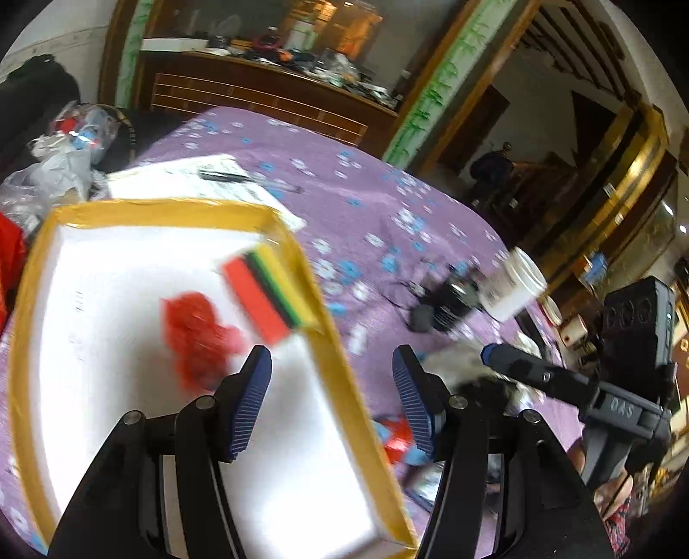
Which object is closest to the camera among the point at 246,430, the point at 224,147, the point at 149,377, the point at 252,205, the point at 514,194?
the point at 246,430

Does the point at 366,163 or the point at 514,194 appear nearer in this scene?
the point at 366,163

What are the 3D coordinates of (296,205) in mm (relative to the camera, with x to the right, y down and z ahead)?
(-45, -100, 340)

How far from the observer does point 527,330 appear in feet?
1.345

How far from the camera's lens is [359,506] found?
0.462ft

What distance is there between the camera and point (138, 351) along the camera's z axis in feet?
0.477

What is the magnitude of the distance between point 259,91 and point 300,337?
40.64 inches

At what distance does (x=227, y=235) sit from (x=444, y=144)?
1.248 metres

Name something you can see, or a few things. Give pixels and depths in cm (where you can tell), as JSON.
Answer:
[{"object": "white cup", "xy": [516, 283], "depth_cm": 34.1}, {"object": "red soft toy", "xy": [196, 336], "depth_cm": 14.0}, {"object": "cable", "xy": [448, 301]}, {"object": "pen", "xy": [215, 176], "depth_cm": 29.8}, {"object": "purple flowered bedspread", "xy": [379, 206], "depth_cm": 43.7}]

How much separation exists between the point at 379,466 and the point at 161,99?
1.366 metres

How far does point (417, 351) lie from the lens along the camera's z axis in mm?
268

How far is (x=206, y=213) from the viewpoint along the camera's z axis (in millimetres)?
215

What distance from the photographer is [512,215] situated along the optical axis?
2.744 m

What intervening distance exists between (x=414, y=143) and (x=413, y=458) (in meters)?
1.411

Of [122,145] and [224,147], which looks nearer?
[224,147]

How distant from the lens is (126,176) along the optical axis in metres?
0.222

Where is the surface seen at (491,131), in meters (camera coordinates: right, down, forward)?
(2.909, -2.707, 3.575)

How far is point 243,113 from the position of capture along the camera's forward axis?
48.3 cm
